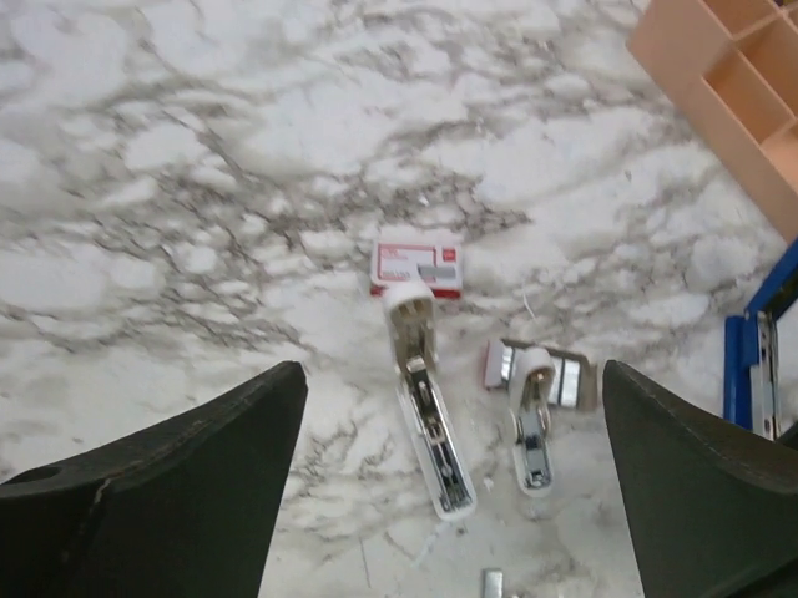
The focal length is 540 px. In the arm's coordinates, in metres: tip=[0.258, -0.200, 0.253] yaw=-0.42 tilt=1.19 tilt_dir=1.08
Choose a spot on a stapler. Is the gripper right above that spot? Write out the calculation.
Stapler: at (435, 430)
Going straight down, the gripper lands at: (400, 439)
Offset right in the picture ≈ 0.021 m
Offset up in the picture ≈ 0.004 m
Picture right, in the arm's axes = (cos(yaw), sin(yaw)) = (cos(-0.42), sin(-0.42)) = (0.913, -0.408)
Picture up, in the arm's axes = (-sin(yaw), cos(yaw)) = (0.408, 0.913)
Move = offset right * picture right + offset up * picture up = 0.021 * (0.913, -0.408) + 0.004 * (0.408, 0.913) = (0.021, -0.005) m
Target = tip + move = (0.258, -0.200) + (0.021, -0.005) = (0.279, -0.205) m
Distance to move = sqrt(0.021^2 + (-0.005)^2) = 0.022 m
Lined up (within 0.02 m)? 0.022 >= 0.02, so no
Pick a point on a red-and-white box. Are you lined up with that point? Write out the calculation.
Red-and-white box: at (417, 264)
Going straight down, the gripper lands at: (400, 439)
Offset right in the picture ≈ 0.006 m
Offset up in the picture ≈ 0.126 m
Picture right, in the arm's axes = (cos(yaw), sin(yaw)) = (cos(-0.42), sin(-0.42)) = (0.913, -0.408)
Picture up, in the arm's axes = (-sin(yaw), cos(yaw)) = (0.408, 0.913)
Move = offset right * picture right + offset up * picture up = 0.006 * (0.913, -0.408) + 0.126 * (0.408, 0.913) = (0.057, 0.113) m
Target = tip + move = (0.258, -0.200) + (0.057, 0.113) = (0.315, -0.087) m
Distance to move = sqrt(0.057^2 + 0.113^2) = 0.127 m
Lined up (within 0.02 m)? 0.127 >= 0.02, so no
